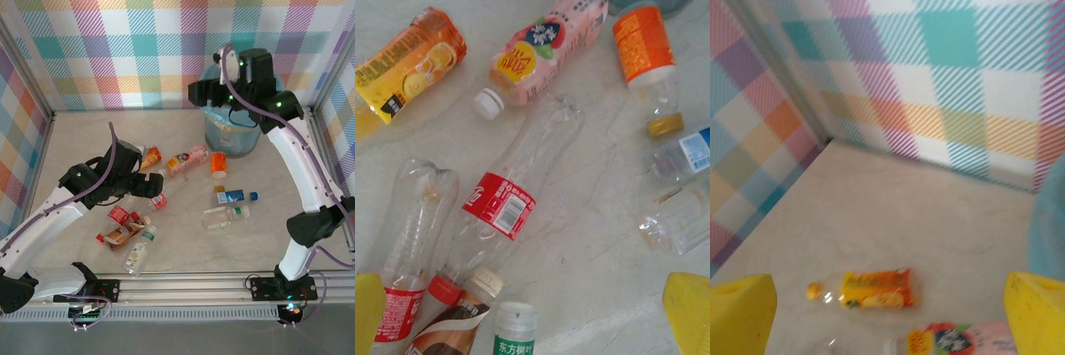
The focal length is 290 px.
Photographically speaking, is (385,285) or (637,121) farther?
(637,121)

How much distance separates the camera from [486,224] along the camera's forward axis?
0.890 feet

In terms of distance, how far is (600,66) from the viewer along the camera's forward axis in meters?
0.391

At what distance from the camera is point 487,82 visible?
1.173 feet

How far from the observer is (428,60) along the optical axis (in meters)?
0.296

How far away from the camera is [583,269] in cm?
33.5

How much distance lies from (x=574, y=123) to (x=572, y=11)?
12.8 centimetres

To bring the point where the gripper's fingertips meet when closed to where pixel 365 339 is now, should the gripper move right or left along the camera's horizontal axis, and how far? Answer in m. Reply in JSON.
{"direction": "left", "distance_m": 0.046}

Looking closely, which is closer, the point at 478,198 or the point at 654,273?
the point at 478,198

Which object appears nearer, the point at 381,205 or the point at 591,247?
the point at 381,205

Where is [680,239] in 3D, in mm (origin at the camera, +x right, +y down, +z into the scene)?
(155, 65, 307)

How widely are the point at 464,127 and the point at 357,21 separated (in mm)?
187

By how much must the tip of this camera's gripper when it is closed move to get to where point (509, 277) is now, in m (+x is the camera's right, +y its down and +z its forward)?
(-0.022, 0.075, 0.227)

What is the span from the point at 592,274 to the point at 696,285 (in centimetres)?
27.0

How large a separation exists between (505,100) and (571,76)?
107 millimetres

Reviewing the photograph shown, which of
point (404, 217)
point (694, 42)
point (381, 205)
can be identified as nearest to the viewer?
point (404, 217)

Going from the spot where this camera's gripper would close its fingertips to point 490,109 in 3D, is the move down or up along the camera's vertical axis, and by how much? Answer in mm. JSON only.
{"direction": "up", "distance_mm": 107}

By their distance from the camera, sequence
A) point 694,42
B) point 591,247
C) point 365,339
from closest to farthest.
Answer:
point 365,339, point 591,247, point 694,42

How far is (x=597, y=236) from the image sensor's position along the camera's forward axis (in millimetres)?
346

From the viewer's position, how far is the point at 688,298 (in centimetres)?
8.2

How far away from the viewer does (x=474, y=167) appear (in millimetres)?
335

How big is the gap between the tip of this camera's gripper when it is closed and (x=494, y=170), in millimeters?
206

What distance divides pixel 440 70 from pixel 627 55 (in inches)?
8.79

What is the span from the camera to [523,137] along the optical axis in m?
0.306

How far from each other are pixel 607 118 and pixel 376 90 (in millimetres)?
269

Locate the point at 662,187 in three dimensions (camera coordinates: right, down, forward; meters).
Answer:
(0.164, 0.013, 0.373)

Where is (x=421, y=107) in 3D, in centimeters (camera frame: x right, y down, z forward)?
(-13.1, -8.2, 33.7)
